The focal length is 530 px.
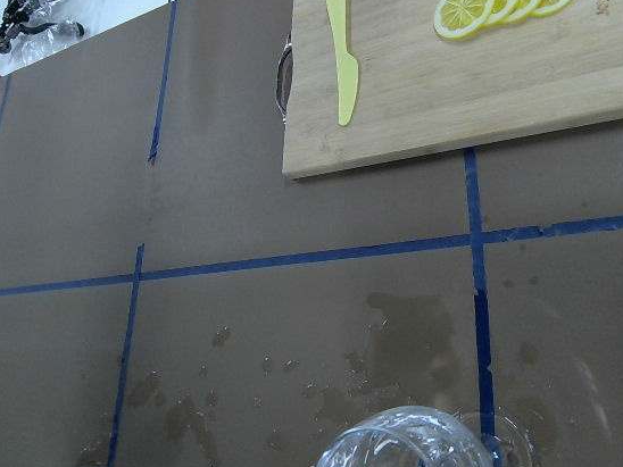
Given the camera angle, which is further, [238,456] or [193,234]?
[193,234]

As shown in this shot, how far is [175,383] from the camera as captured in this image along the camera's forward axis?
1.825ft

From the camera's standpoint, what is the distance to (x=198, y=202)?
0.610 meters

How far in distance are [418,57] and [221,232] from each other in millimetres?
275

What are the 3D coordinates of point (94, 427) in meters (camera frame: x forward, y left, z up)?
(0.600, 0.242, -0.217)

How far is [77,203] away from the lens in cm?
73.2

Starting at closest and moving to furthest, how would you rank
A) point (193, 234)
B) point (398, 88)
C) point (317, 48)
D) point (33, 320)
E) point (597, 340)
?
point (597, 340)
point (398, 88)
point (317, 48)
point (193, 234)
point (33, 320)

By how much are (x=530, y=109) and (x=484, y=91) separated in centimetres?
4.4

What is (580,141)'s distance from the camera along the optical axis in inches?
16.05

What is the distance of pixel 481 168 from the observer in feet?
1.457

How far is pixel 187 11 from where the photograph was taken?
0.720 metres

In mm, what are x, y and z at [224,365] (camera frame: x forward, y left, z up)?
(529, 86, -131)

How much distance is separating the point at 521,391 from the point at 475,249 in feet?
0.374

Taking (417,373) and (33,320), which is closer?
(417,373)

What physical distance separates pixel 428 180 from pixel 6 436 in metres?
0.612

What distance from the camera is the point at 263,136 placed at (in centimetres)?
58.6

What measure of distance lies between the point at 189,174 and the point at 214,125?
0.216ft

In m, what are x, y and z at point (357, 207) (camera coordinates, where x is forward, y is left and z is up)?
(0.498, -0.044, 0.025)

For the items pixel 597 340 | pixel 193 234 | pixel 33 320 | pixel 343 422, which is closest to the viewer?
pixel 597 340

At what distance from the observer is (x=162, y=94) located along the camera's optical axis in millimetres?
700

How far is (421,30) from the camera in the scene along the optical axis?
0.493 m

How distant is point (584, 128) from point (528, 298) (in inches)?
5.61

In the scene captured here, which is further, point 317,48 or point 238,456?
point 317,48
